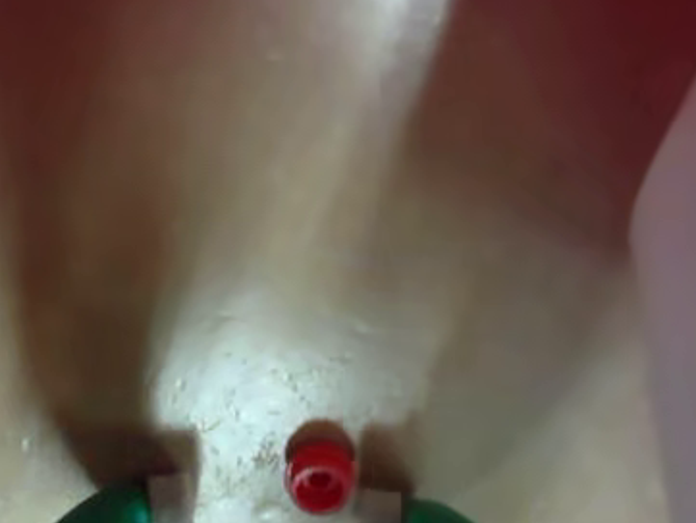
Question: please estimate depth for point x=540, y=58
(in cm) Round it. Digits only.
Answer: 9

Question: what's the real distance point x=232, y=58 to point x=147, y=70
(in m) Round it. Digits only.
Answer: 0.01

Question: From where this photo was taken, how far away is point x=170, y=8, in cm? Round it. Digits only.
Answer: 8

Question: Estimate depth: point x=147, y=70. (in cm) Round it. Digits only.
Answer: 8

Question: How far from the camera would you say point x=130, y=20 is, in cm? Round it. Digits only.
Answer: 8

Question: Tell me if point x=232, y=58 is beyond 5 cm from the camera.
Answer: Yes.

